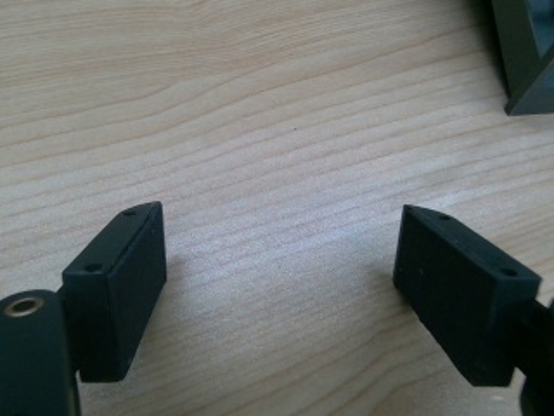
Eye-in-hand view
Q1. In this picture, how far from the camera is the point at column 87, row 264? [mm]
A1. 64 mm

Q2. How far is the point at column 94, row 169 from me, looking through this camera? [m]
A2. 0.124 m

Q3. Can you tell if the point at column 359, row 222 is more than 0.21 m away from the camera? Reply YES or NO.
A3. NO

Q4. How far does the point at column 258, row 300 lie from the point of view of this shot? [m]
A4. 0.109 m

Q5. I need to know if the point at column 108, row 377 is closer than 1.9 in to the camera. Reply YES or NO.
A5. NO

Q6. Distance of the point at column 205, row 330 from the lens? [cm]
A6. 10.4 cm

